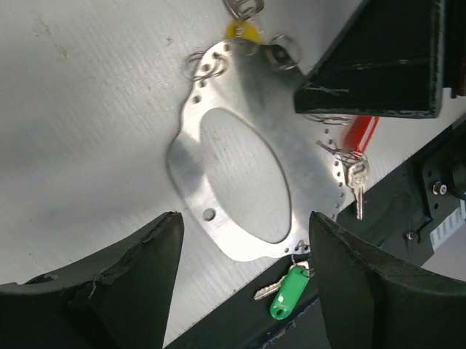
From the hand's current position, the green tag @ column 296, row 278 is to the right.
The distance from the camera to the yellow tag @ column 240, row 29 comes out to 19.3 cm.
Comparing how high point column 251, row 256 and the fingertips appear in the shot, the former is lower.
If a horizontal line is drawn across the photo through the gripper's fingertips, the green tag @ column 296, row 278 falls below it.
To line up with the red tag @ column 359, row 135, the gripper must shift right.
